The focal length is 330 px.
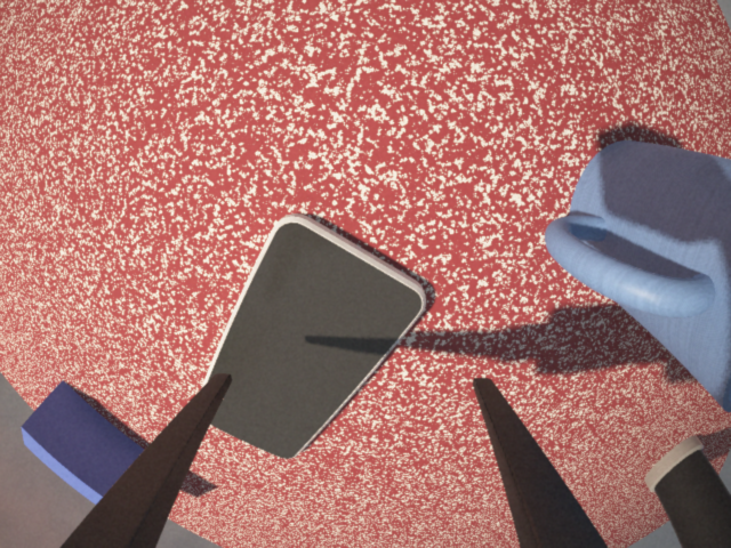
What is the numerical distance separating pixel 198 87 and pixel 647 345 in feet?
0.963

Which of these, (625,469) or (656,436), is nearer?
(656,436)

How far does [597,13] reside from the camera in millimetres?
89

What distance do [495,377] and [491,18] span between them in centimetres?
17.7

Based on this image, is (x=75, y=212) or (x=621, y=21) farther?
(x=75, y=212)

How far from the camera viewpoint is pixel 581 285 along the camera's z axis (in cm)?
14.4

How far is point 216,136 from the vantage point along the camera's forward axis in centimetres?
12.0

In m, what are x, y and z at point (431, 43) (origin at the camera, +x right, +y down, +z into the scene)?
(0.025, -0.089, 0.104)

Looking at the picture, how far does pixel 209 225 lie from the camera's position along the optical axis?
0.137 m

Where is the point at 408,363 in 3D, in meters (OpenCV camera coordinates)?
(0.022, 0.046, 0.164)

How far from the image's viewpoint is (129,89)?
10.9 cm

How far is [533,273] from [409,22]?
4.84 inches

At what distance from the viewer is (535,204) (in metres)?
0.129

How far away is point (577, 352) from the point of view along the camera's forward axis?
161 millimetres

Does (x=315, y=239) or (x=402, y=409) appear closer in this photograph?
(x=315, y=239)

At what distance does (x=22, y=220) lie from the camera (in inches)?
5.30

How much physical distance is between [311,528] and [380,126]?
1.140 ft
